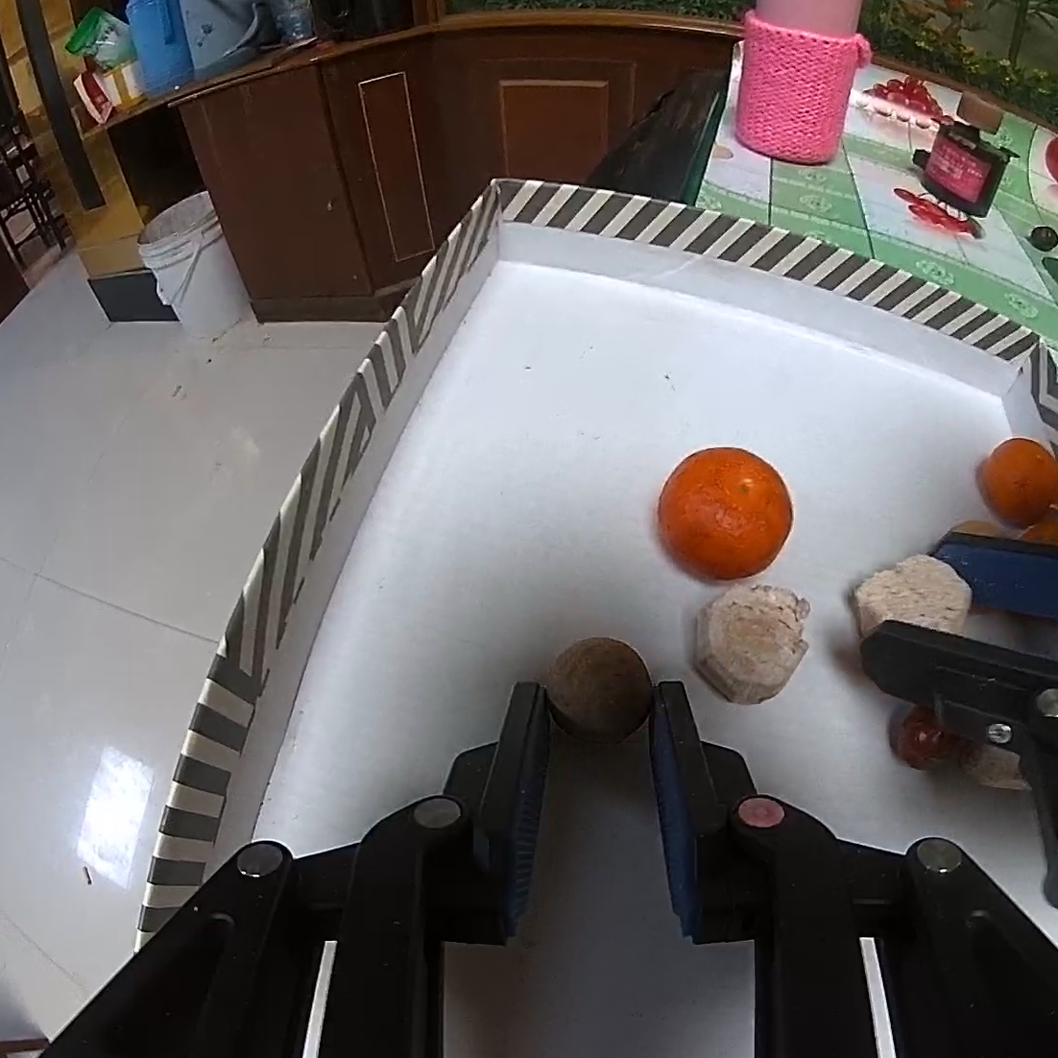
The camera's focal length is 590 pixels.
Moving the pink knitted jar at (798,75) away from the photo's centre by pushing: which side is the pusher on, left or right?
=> Left
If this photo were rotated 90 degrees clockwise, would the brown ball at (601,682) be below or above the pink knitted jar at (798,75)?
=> Above
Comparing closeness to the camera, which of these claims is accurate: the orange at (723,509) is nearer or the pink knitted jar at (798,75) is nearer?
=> The orange is nearer
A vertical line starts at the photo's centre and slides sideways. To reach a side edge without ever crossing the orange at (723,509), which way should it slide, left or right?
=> Left
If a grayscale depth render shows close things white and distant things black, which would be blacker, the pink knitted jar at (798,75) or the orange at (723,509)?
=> The pink knitted jar
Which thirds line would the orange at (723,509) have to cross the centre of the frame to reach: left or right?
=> Left
